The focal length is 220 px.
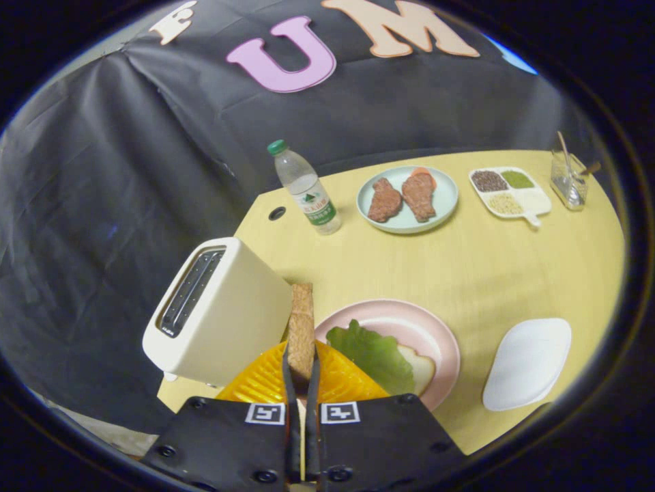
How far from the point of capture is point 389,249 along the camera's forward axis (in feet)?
1.250

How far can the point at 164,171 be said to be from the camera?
59.0 centimetres

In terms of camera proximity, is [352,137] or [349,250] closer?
[349,250]

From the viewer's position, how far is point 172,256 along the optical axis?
622mm

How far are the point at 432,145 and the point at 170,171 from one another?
880 millimetres

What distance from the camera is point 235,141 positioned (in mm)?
677

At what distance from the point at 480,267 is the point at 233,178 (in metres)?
0.863

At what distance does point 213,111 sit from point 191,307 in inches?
30.40

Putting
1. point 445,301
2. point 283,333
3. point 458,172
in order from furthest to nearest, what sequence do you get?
point 458,172 > point 283,333 > point 445,301

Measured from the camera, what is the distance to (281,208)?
2.081 ft

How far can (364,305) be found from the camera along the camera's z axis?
29.5 centimetres

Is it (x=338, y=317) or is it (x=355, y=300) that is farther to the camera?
(x=355, y=300)

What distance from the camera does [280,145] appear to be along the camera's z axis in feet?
1.079

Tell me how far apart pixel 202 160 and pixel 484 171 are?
0.897 meters

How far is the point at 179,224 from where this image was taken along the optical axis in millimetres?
648

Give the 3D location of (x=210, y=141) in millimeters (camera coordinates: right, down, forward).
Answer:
(-423, -460, 668)

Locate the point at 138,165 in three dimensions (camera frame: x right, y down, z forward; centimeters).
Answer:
(-62.4, -32.8, 50.6)
